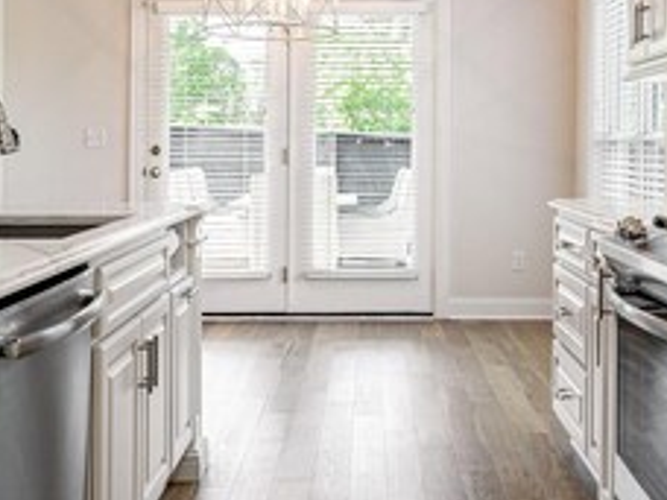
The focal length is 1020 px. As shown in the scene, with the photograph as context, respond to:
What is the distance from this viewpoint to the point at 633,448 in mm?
2496

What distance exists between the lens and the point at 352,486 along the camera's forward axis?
11.2 feet

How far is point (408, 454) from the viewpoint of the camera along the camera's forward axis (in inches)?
148

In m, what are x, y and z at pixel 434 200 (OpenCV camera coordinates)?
(0.65, -0.33, 6.45)

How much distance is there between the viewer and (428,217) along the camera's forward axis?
21.2 ft

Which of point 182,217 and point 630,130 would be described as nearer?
point 182,217

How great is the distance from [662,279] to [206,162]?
15.4ft

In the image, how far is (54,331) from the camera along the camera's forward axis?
189 centimetres

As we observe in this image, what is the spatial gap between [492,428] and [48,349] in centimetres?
250

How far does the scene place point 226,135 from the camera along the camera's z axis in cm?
650

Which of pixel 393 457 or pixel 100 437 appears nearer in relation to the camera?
pixel 100 437

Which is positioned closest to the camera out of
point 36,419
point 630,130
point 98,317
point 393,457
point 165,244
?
point 36,419

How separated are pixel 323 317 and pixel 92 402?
4.31 metres

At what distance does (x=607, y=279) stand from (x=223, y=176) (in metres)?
4.04

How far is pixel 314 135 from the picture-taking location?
6466 mm

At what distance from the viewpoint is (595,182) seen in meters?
5.85

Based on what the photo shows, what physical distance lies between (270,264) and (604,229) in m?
3.84

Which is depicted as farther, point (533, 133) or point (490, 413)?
point (533, 133)

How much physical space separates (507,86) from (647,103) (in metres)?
1.60

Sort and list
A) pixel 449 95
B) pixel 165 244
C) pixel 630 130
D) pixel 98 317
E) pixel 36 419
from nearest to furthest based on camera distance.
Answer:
pixel 36 419 → pixel 98 317 → pixel 165 244 → pixel 630 130 → pixel 449 95

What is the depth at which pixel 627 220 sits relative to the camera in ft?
8.50

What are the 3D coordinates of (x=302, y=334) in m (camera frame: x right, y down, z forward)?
(-0.18, 0.49, 6.05)

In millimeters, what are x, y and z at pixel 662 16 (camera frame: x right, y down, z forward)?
(1099, -782, 3295)
